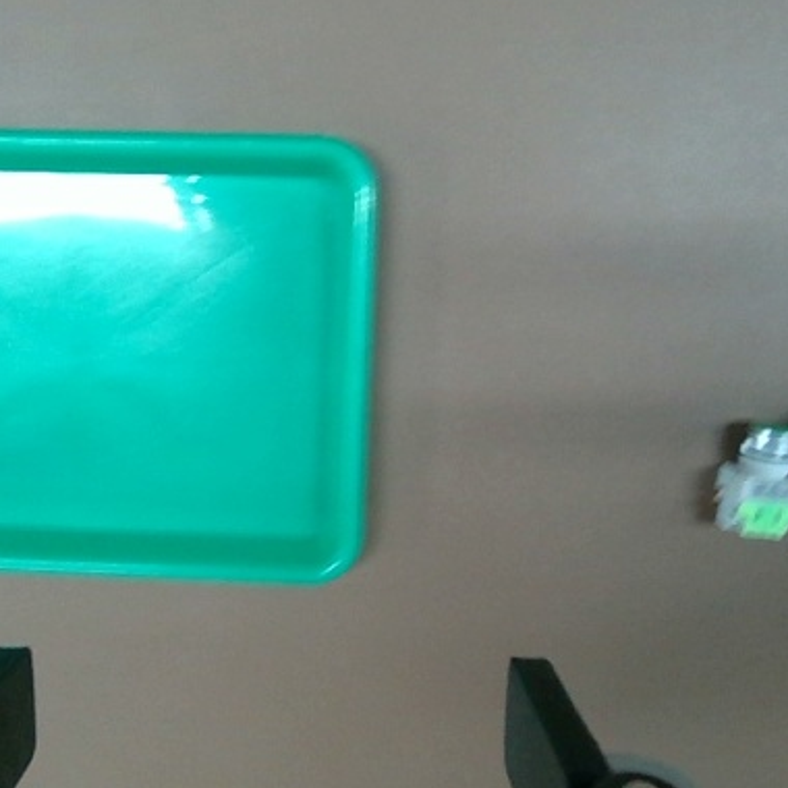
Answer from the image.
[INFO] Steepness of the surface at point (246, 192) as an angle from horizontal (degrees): 2°
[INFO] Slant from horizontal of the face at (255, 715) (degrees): 0°
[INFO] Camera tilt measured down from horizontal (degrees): 77°
